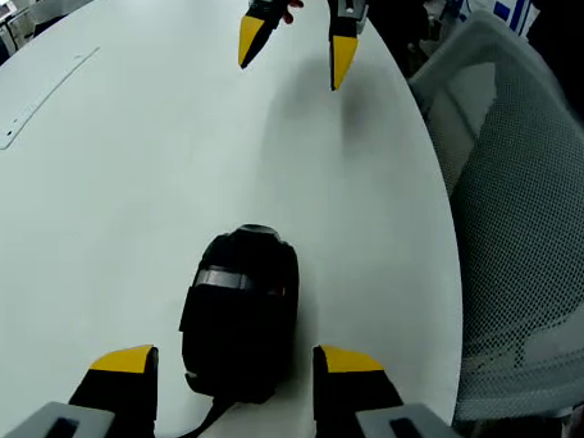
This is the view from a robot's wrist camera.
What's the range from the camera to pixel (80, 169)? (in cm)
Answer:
21.2 cm
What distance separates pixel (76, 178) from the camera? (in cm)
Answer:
20.6 cm
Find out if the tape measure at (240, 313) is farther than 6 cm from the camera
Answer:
yes
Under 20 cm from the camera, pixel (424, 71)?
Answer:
no
